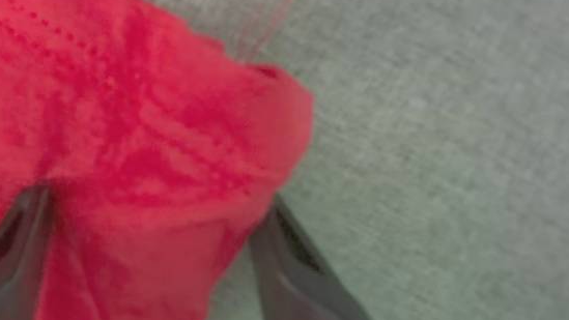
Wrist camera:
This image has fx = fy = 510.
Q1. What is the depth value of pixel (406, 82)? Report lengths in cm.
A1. approximately 10.7cm

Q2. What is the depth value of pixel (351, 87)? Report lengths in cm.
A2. approximately 10.5cm

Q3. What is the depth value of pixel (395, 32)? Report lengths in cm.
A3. approximately 10.5cm

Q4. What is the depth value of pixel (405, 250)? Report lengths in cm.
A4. approximately 11.1cm

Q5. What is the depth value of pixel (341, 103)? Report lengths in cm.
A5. approximately 10.5cm

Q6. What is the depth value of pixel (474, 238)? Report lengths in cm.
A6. approximately 11.3cm

